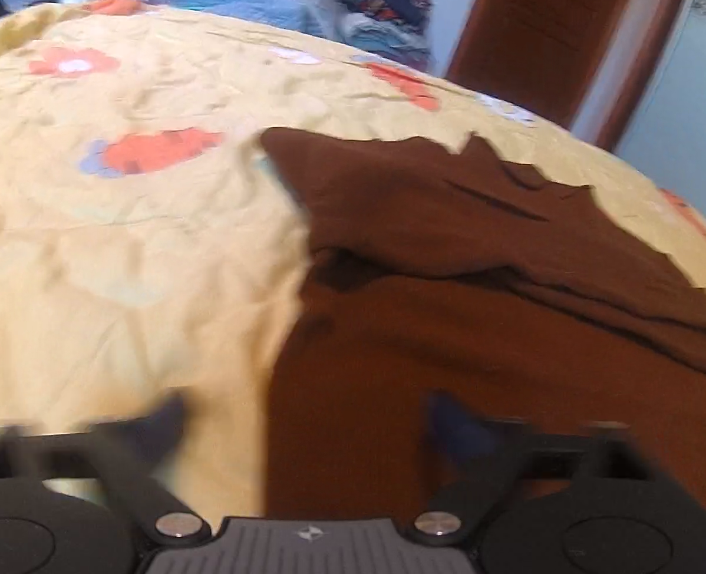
1. How much further away from here is the spot at column 639, row 106 than the spot at column 627, row 243? Use mm. Tell me briefly.
Around 851 millimetres, I think.
2. How much further away from here is the spot at column 538, row 84 than the spot at column 63, row 462? Use mm. Tell me briefly.
Around 2109 millimetres, I think.
3. How much further away from here is the spot at column 213, row 312 than the spot at column 224, row 494? Use mm. Tell me briefly.
Around 49 millimetres, I think.
4. Estimate the camera's range to the spot at column 147, row 276. Use mm. Answer in a sentence.
Its depth is about 173 millimetres.
5. Find the distance between the spot at column 63, row 462 and the spot at column 213, row 312. Use mm. Tell me briefly.
Roughly 106 millimetres.
